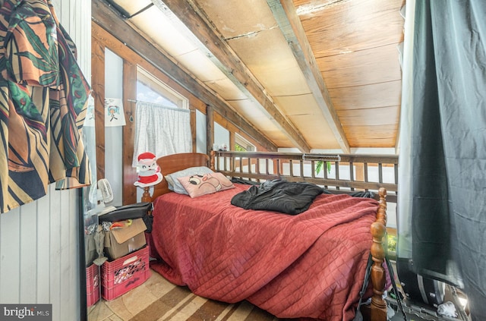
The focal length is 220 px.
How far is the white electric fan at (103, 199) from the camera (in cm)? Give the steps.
Endpoints: (101, 178), (101, 215)
True size ≈ 29.7 cm
Size in pixels = 215 − 178 = 37 px
Depth = focal length × true size / size in pixels = 220 × 29.7 / 37 = 176.6 cm
